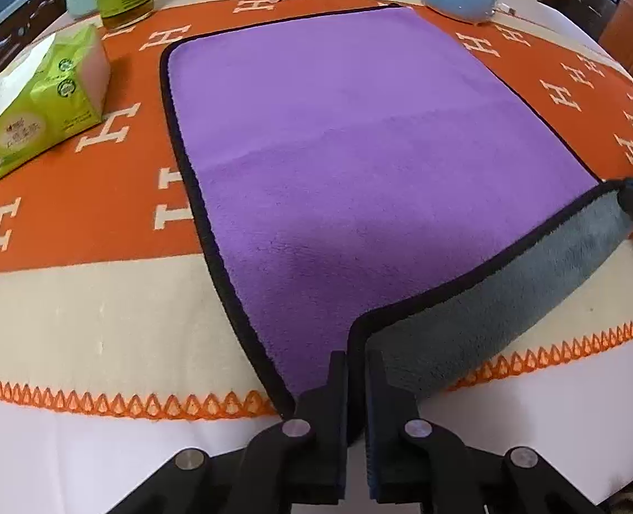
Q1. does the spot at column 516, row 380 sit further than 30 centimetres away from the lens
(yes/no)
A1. No

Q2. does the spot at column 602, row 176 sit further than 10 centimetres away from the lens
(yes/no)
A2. Yes

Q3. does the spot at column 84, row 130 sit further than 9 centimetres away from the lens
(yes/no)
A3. Yes

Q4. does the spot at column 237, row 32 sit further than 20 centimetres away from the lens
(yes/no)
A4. Yes

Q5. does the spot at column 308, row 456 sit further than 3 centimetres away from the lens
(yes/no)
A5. Yes

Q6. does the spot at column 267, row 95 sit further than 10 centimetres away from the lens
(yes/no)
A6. Yes

